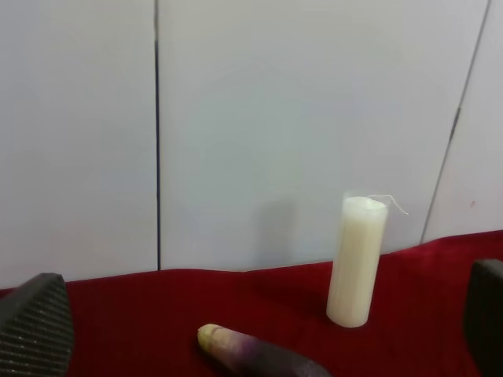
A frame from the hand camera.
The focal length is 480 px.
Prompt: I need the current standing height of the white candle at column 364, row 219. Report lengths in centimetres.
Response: About 14.9 cm

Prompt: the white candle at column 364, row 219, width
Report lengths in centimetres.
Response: About 4.6 cm

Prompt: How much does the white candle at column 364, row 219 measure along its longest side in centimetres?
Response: About 15.2 cm

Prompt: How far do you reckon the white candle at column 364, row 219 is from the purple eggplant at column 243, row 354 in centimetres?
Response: About 17.9 cm

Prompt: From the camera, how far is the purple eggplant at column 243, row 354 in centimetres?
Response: About 45.6 cm

